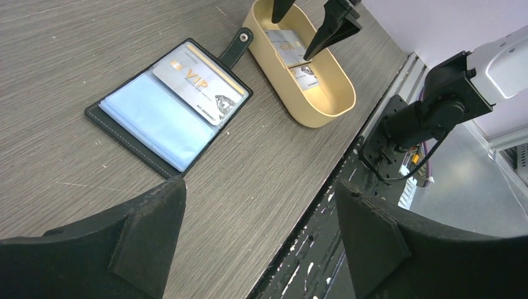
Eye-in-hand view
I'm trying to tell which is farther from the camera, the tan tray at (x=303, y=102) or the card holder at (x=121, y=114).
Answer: tan tray
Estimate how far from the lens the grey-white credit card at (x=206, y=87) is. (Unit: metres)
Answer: 0.298
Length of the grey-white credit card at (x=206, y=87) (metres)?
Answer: 0.093
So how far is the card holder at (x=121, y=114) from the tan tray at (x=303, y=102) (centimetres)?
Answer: 20.1
